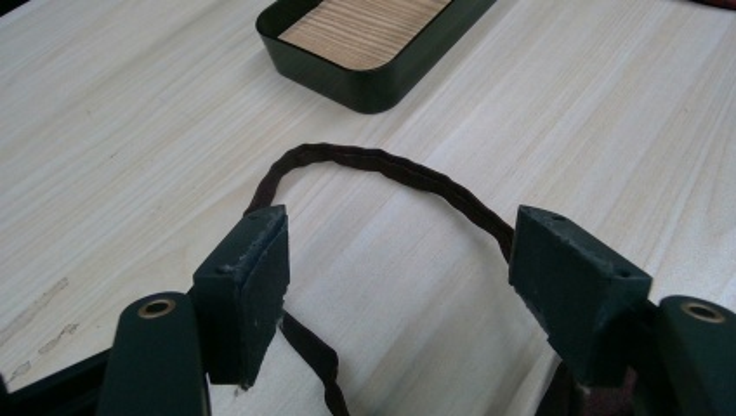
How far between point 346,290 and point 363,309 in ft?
0.038

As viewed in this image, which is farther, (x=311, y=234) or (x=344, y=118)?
(x=344, y=118)

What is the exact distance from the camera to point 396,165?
0.623ft

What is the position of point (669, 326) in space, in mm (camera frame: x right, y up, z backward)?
(49, -19, -61)

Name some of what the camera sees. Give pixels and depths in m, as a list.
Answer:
- dark strap [389,170]: 0.190 m

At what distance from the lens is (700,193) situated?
0.163m

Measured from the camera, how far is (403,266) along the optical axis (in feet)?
0.543

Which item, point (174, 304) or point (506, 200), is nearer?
point (174, 304)

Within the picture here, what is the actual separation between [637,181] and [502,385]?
0.366 feet

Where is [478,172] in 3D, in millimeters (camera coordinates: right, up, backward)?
(54, 18, -184)

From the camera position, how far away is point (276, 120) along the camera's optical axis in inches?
8.67

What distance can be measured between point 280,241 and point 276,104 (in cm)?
15.6

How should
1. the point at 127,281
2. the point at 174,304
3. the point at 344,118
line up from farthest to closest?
1. the point at 344,118
2. the point at 127,281
3. the point at 174,304

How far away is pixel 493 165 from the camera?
0.605 ft

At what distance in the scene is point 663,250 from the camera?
0.502ft

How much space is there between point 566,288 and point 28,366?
0.217 m

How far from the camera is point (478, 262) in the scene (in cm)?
16.2

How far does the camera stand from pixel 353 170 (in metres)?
0.195
